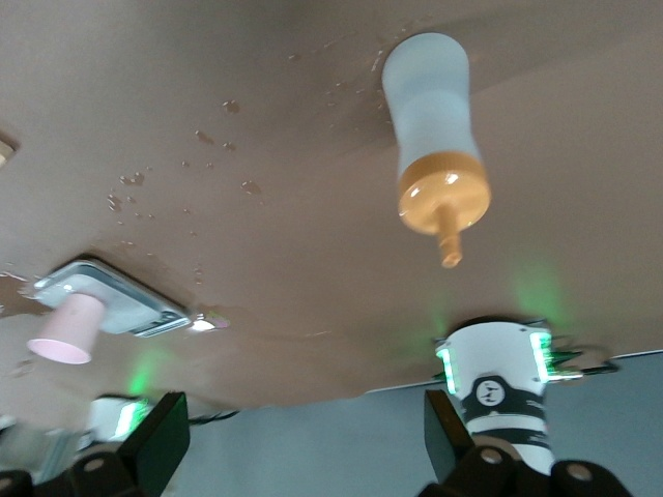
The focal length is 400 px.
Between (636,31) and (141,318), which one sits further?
(141,318)

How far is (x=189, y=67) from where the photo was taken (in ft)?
1.152

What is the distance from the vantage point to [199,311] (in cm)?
71.3

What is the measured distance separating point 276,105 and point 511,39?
0.206m

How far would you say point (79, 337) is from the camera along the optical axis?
0.552m

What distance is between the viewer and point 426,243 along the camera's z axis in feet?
1.697

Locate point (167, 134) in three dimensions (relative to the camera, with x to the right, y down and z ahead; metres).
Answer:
(-0.171, -0.119, 0.409)

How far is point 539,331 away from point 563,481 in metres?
0.623

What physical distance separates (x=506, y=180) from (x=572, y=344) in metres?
0.438

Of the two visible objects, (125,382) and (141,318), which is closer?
(141,318)

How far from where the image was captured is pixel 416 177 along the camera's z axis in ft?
0.777

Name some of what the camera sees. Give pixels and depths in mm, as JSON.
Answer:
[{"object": "sauce", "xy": [434, 144], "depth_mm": 248}, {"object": "pink cup", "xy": [69, 328], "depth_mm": 552}, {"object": "scale", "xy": [114, 298], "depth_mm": 615}]

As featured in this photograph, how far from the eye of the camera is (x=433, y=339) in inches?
28.87

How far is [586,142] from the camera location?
0.380 meters

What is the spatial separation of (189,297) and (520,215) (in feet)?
1.713

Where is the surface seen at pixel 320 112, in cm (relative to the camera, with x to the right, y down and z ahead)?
(-1.3, -13.0, 37.7)

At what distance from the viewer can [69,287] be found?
0.595m

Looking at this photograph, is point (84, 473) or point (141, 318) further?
point (141, 318)
